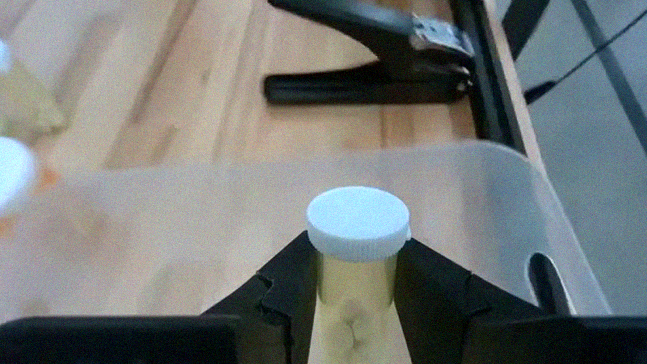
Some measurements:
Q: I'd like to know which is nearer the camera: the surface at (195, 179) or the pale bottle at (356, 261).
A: The pale bottle at (356, 261).
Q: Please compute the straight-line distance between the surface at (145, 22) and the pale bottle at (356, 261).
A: 320 mm.
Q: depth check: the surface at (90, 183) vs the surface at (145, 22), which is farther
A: The surface at (145, 22).
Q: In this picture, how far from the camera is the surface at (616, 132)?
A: 1263 mm.
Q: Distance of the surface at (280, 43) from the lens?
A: 284 mm.
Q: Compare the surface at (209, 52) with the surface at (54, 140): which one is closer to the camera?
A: The surface at (54, 140).
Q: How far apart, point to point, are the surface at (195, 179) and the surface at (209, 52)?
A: 120 mm.
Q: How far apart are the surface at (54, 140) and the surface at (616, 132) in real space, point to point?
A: 1651 mm.
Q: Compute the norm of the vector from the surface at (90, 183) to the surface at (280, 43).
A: 175 mm.
